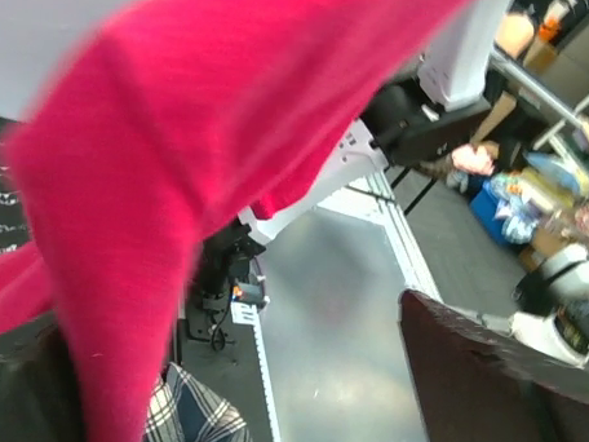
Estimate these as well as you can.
(1) Guess how far point column 84, row 114 is from the lens. [mm] Reply in plain English.
Solution: The scene depth at point column 84, row 114 is 74 millimetres.
(2) What's the as-the-crow-flies distance from point column 438, row 118 to point column 71, row 206 in mm? Reply in plain English.
Solution: The real-world distance between point column 438, row 118 and point column 71, row 206 is approximately 559 millimetres.
(3) Guess how far point column 71, row 206 is from the lens. [mm] Reply in plain English.
Solution: The range from the camera to point column 71, row 206 is 75 millimetres.
(4) What distance separates point column 442, row 133 from the camera in mm? Reply in plain English.
Solution: Along the camera's viewing axis, point column 442, row 133 is 592 millimetres out.
(5) Please tell me the depth of point column 521, row 171 as seen from the camera. [mm] Reply in plain English.
Solution: From where the picture was taken, point column 521, row 171 is about 3688 millimetres away.
